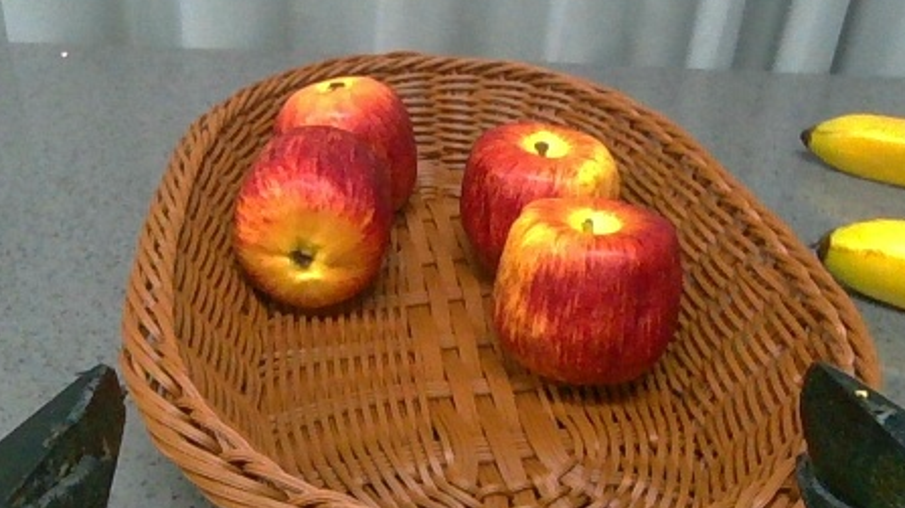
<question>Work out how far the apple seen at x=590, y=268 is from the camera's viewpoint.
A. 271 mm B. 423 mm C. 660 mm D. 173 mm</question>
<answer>A. 271 mm</answer>
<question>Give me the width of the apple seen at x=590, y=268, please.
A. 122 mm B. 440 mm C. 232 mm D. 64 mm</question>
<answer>D. 64 mm</answer>
